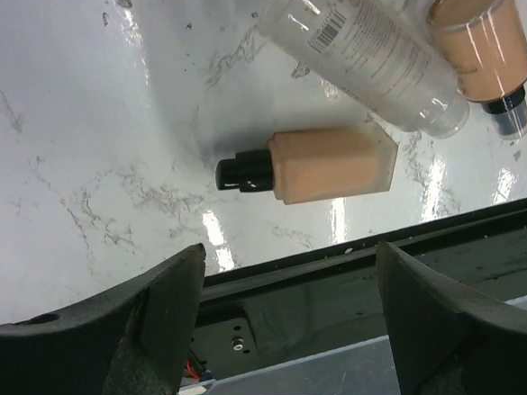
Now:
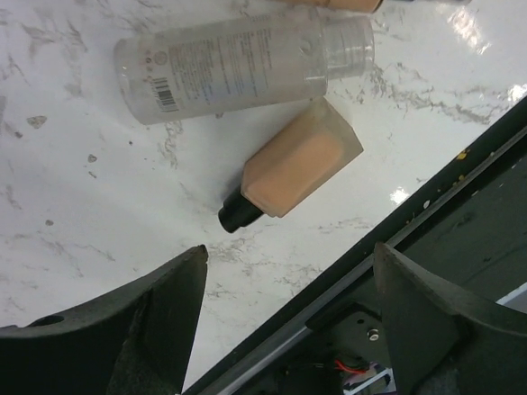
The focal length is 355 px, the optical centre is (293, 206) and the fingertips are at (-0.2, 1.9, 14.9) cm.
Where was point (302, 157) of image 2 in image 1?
[349, 166]
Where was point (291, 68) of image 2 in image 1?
[422, 98]
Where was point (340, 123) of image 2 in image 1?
[391, 159]
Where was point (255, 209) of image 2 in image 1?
[270, 182]
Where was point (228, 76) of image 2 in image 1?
[386, 64]
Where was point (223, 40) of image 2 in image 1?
[403, 34]
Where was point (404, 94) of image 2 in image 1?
[416, 164]
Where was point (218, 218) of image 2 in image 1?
[214, 165]
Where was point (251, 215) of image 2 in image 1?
[261, 186]
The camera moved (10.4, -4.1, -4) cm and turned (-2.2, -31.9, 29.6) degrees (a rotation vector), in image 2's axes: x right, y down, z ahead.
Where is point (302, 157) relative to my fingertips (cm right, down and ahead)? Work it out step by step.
Same point in image 1: (349, 166)
Lens distortion: small
With the camera's turn undone = (349, 166) rotated by (2.2, 31.9, -29.6) degrees = (545, 51)
Shift in x = 545 − 302 = 243 px
Pixels from centre = 545 − 293 = 252 px
Depth = (focal length × move right − pixels from centre × move ahead) / shift = (355 × 10.4 − 252 × (-4)) / 243 = (3692 − (-1008)) / 243 = 4700 / 243 = 19.3 cm
Right of the camera = (x − centre x) × depth / focal length = (302 − 293) × 19.3 / 355 = 0.5 cm
Down from the camera = (y − centre y) × depth / focal length = (157 − 206) × 19.3 / 355 = -2.7 cm
Offset = (right, down, depth) − fingertips = (0.5, -2.7, 19.3) − (-0.2, 1.9, 14.9) = (0.7, -4.6, 4.4) cm
Between the fingers? no
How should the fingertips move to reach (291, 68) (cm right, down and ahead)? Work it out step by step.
Same point in image 1: (422, 98)
Lens distortion: small
With the camera's turn undone = (422, 98) rotated by (2.2, 31.9, -29.6) degrees = (606, -102)
Shift in x = 606 − 291 = 315 px
Pixels from centre = 606 − 293 = 313 px
Depth = (focal length × move right − pixels from centre × move ahead) / shift = (355 × 10.4 − 313 × (-4)) / 315 = (3692 − (-1252)) / 315 = 4944 / 315 = 15.7 cm
Right of the camera = (x − centre x) × depth / focal length = (291 − 293) × 15.7 / 355 = -0.1 cm
Down from the camera = (y − centre y) × depth / focal length = (68 − 206) × 15.7 / 355 = -6.1 cm
Offset = (right, down, depth) − fingertips = (-0.1, -6.1, 15.7) − (-0.2, 1.9, 14.9) = (0.1, -8.0, 0.8) cm
Between the fingers? no
